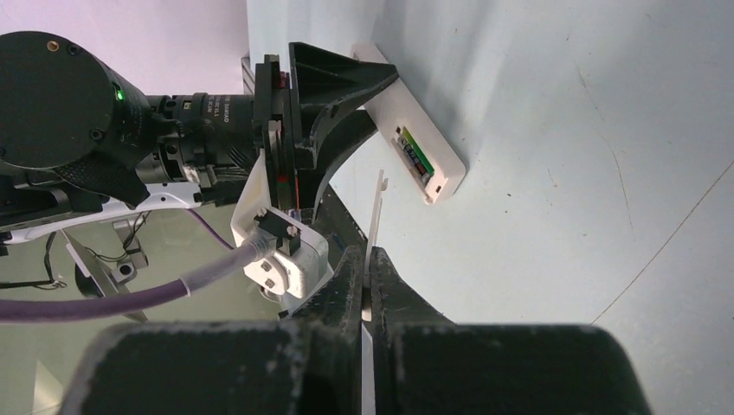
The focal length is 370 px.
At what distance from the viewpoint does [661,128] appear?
0.146m

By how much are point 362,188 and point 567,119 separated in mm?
241

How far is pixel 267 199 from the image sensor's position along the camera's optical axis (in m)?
0.202

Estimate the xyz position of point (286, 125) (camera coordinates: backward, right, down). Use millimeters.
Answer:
(-211, -47, -47)

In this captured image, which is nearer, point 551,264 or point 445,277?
point 551,264

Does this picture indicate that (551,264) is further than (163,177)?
No

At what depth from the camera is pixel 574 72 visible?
171mm

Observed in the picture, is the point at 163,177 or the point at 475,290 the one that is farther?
the point at 475,290

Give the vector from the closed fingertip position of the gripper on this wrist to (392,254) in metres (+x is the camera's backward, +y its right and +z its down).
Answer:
(-0.222, 0.023, 0.028)

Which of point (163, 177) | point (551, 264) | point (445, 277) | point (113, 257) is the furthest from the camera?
point (113, 257)

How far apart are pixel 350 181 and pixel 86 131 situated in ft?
0.926

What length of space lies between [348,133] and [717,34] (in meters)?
0.212

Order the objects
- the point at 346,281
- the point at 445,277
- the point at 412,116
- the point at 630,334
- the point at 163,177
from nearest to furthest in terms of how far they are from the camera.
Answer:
the point at 346,281
the point at 630,334
the point at 163,177
the point at 412,116
the point at 445,277

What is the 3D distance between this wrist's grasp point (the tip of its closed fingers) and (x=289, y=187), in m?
0.096

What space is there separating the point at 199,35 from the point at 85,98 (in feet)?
2.039

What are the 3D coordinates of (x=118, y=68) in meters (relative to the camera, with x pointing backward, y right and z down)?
(-0.649, -0.443, -0.247)

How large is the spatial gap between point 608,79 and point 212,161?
21.3cm

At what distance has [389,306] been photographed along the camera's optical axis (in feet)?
0.276

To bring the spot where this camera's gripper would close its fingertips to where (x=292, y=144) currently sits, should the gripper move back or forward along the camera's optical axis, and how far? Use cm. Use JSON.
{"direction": "forward", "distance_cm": 5.4}

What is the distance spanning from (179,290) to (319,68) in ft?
0.601

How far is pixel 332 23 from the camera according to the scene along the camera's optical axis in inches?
14.64

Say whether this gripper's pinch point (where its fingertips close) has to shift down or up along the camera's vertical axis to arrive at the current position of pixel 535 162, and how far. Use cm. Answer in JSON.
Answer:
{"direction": "up", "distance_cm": 4.2}

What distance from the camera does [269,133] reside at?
0.656 feet

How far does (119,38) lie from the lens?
0.622 m

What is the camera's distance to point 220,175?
239 millimetres

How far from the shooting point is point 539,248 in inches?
8.34

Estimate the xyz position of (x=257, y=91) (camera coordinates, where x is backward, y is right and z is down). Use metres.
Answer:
(-0.227, -0.069, -0.072)
